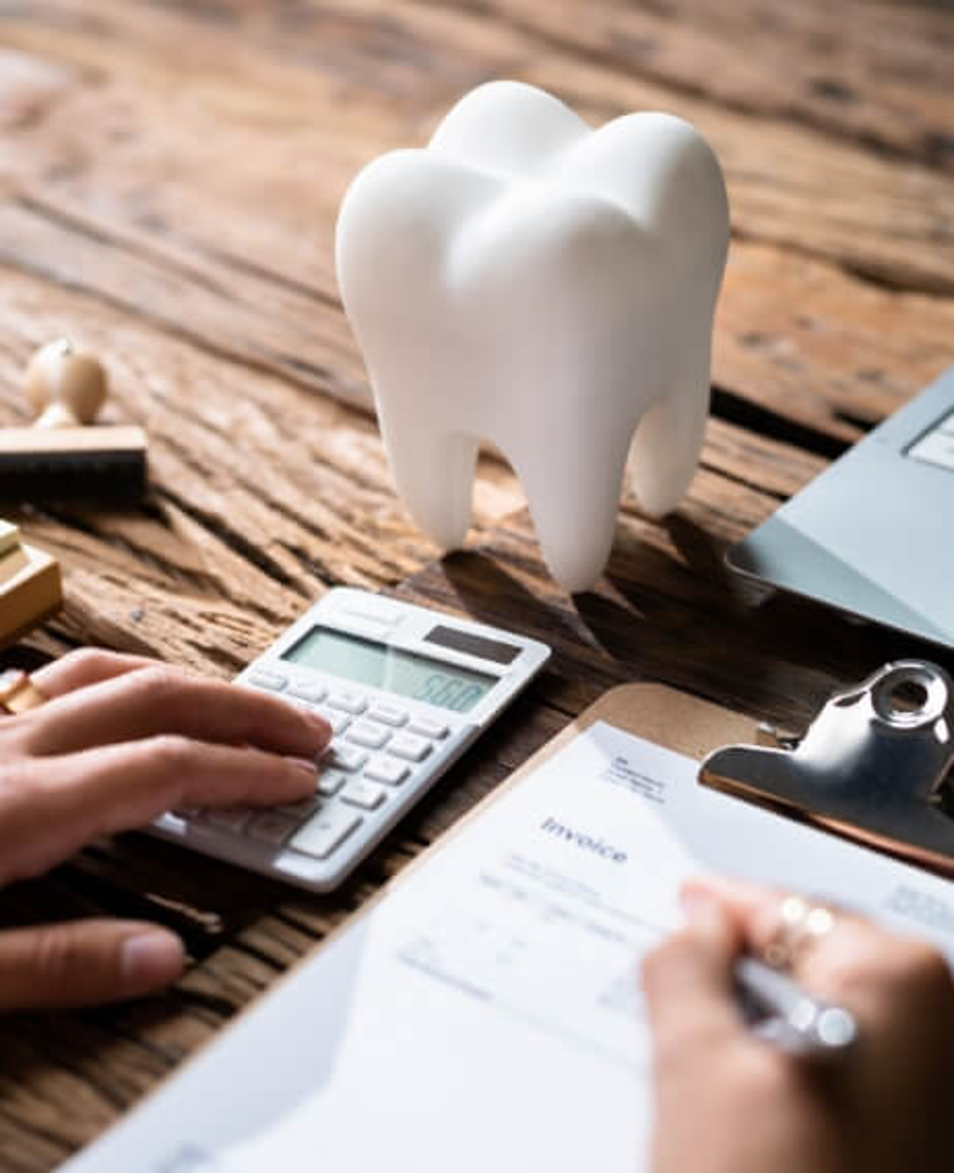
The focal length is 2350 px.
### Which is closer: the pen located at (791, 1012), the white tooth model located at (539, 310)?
The pen.

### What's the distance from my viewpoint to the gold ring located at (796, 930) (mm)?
Approximately 643 millimetres.

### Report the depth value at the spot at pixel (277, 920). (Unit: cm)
Approximately 70.1 centimetres.

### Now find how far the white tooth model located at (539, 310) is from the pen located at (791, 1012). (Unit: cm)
Approximately 26.6 centimetres.

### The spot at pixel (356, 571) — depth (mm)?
Approximately 902 millimetres.

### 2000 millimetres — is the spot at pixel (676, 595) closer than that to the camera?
Yes.

